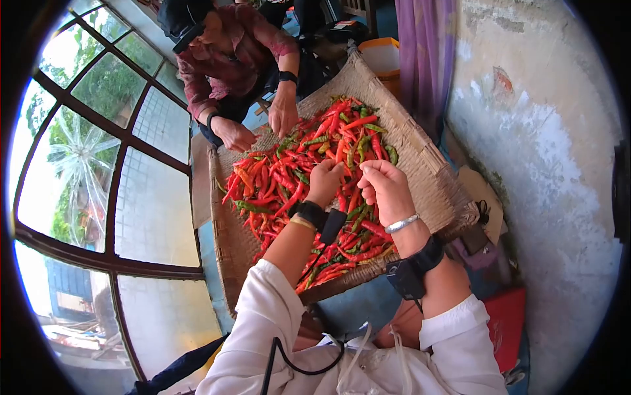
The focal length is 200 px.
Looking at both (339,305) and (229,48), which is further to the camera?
(339,305)

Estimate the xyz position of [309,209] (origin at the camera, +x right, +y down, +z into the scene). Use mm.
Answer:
(-20, 32, 370)

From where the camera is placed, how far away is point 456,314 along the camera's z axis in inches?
7.68

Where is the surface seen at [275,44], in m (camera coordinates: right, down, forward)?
(-0.149, -0.491, 0.532)

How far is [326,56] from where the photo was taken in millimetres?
729

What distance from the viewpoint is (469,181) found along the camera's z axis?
20.64 inches

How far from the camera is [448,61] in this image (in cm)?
38.2

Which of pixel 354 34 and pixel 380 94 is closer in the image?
pixel 380 94

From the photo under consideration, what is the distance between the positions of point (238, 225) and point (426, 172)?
500 mm

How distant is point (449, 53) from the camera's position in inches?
14.02

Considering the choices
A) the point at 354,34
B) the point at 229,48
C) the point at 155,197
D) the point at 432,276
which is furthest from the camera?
the point at 155,197

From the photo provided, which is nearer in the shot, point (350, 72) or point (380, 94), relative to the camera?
point (380, 94)

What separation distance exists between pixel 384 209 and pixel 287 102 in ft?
1.361

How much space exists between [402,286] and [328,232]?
0.584 ft

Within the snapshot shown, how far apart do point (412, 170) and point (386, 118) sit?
0.154 m

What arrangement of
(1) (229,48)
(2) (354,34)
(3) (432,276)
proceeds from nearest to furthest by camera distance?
(3) (432,276) → (1) (229,48) → (2) (354,34)

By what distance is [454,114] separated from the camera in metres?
0.527

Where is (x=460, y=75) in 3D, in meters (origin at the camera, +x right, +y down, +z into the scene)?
(0.391, -0.325, 0.391)

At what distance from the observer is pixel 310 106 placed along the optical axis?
625 millimetres

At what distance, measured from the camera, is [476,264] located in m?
0.452

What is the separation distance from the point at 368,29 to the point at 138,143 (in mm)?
1460

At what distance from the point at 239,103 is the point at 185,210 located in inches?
30.89

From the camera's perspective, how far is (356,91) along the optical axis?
1.842 feet
